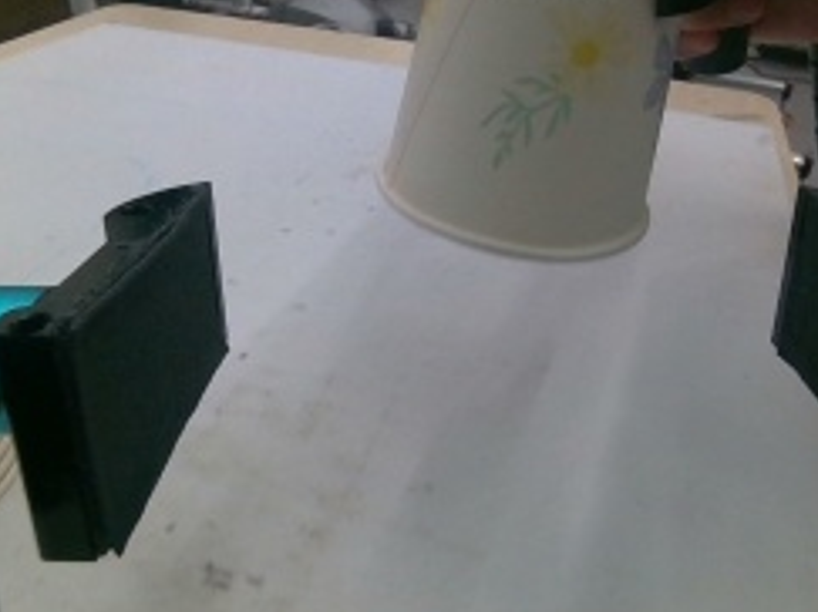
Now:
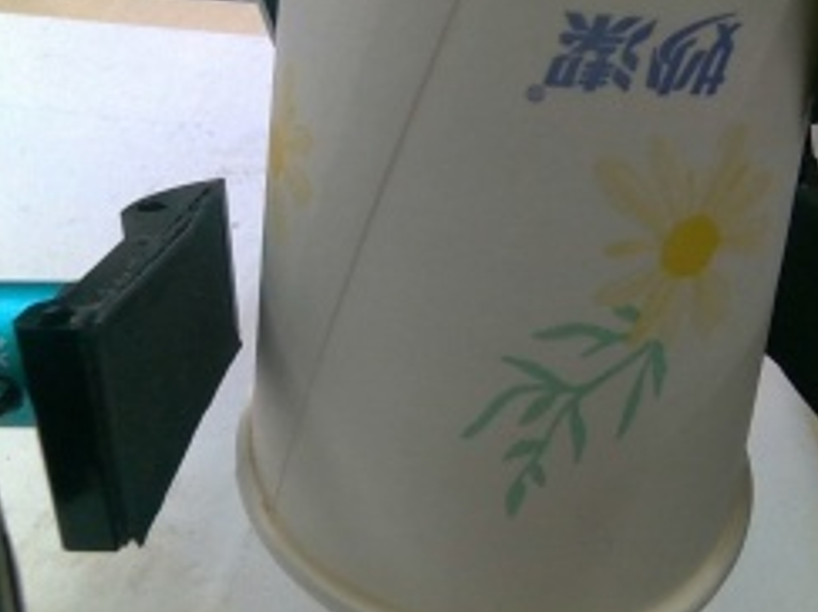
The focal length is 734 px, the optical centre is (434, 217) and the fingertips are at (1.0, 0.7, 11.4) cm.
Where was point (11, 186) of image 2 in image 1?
[197, 166]
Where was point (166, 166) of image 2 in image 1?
[316, 161]
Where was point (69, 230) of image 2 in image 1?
[242, 200]
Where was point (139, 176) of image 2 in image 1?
[295, 167]
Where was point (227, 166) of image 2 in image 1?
[363, 165]
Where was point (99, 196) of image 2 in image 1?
[264, 179]
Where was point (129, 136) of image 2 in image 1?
[286, 135]
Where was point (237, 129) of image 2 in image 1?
[370, 136]
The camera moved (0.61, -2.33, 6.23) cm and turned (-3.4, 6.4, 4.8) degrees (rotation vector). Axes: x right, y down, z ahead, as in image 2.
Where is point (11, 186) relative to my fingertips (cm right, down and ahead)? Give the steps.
Match in image 1: (197, 166)
Lens distortion: small
Without the rotation = (197, 166) rotated by (3.4, -6.4, -4.8) degrees = (96, 143)
Shift in x = 96 - 11 = 85 px
Pixels from centre = 96 - 434 = -338 px
Depth = (focal length * move right - pixels from centre * move ahead) / shift = (734 * 0.61 - (-338) * 6.23) / 85 = (447.74 - (-2105.74)) / 85 = 2553.48 / 85 = 30.0 cm
Right of the camera ~ -17.4 cm
Down from the camera ~ -1.3 cm
Offset = (right, down, depth) - fingertips = (-17.4, -1.3, 30.0) - (1.0, 0.7, 11.4) = (-18.4, -2.0, 18.6) cm
Between the fingers? no
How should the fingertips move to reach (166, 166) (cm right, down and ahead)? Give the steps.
Match in image 1: (316, 161)
Lens distortion: small
Without the rotation = (316, 161) rotated by (3.4, -6.4, -4.8) degrees = (223, 129)
Shift in x = 223 - 166 = 57 px
Pixels from centre = 223 - 434 = -211 px
Depth = (focal length * move right - pixels from centre * move ahead) / shift = (734 * 0.61 - (-211) * 6.23) / 57 = (447.74 - (-1314.53)) / 57 = 1762.27 / 57 = 30.9 cm
Right of the camera = (x - centre x) * depth / focal length = (166 - 434) * 30.9 / 734 = -11.3 cm
Down from the camera = (y - centre y) * depth / focal length = (166 - 217) * 30.9 / 734 = -2.1 cm
Offset = (right, down, depth) - fingertips = (-11.3, -2.1, 30.9) - (1.0, 0.7, 11.4) = (-12.3, -2.8, 19.5) cm
Between the fingers? no
